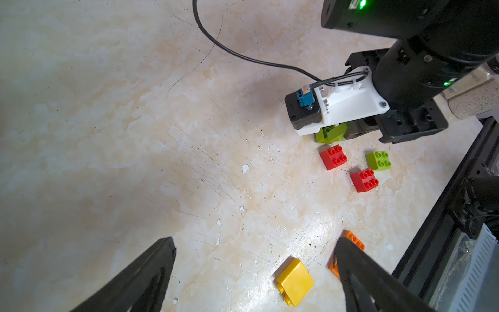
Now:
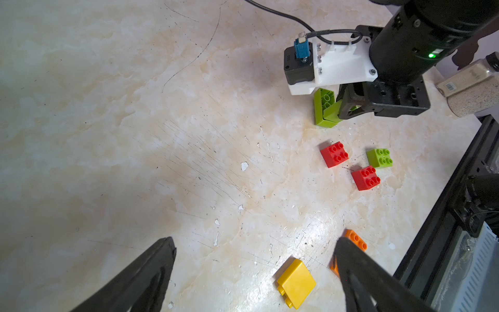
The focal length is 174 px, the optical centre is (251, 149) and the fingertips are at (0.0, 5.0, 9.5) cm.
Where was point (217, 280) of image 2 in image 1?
[219, 277]
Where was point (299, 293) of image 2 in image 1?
[298, 291]
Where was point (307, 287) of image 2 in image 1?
[305, 285]
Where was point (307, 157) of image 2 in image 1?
[307, 160]
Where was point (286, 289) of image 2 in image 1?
[285, 287]
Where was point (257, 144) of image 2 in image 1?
[258, 147]
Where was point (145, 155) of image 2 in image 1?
[151, 158]
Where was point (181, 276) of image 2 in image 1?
[184, 273]
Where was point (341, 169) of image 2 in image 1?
[340, 172]
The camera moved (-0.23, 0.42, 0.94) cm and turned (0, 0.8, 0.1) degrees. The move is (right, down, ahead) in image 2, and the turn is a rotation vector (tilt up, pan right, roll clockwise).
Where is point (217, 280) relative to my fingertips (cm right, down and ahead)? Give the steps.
Same point in image 1: (219, 277)
Lens distortion: small
With the camera's turn undone = (219, 277) rotated by (0, -0.8, -0.1) degrees = (217, 277)
Parallax in y = 277 − 280 = -3 px, too small to triangulate
Estimated depth ≈ 20.6 cm
Right of the camera ≈ -4.0 cm
Down from the camera ≈ 14.5 cm
From the fingertips = (right, down, depth) − fingertips = (-4.0, 14.5, 20.6) − (0.0, 5.0, 9.5) = (-4.0, 9.5, 11.1) cm
Between the fingers? no
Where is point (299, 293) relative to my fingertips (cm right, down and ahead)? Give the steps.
Same point in image 1: (298, 291)
Lens distortion: small
With the camera's turn undone = (298, 291) rotated by (0, -0.8, -0.1) degrees = (296, 290)
Parallax in x = 296 − 299 = -3 px, too small to triangulate
Estimated depth ≈ 21.4 cm
Right of the camera ≈ 5.9 cm
Down from the camera ≈ 16.6 cm
From the fingertips = (right, down, depth) − fingertips = (5.9, 16.6, 21.4) − (0.0, 5.0, 9.5) = (5.9, 11.6, 11.9) cm
Between the fingers? no
